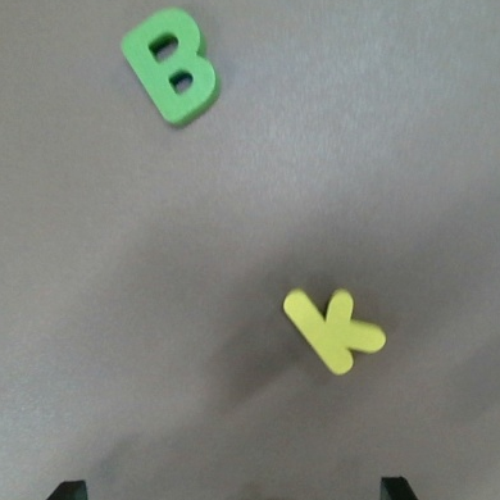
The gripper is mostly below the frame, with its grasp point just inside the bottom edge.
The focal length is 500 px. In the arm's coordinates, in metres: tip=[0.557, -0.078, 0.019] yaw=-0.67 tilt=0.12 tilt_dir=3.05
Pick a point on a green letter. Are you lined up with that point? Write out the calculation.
Green letter: pixel (169, 27)
Going straight down, the gripper lands at: (245, 450)
Offset right in the picture ≈ -0.021 m
Offset up in the picture ≈ 0.147 m
Picture right, in the arm's axes = (cos(yaw), sin(yaw)) = (cos(-0.67), sin(-0.67)) = (0.784, -0.621)
Picture up, in the arm's axes = (-sin(yaw), cos(yaw)) = (0.621, 0.784)
Move = offset right × picture right + offset up × picture up = -0.021 × (0.784, -0.621) + 0.147 × (0.621, 0.784) = (0.075, 0.128) m
Target = tip + move = (0.557, -0.078) + (0.075, 0.128) = (0.632, 0.050) m
Length of the move = √(0.075² + 0.128²) = 0.148 m
Lined up (within 0.02 m)? 0.148 ≥ 0.02, so no
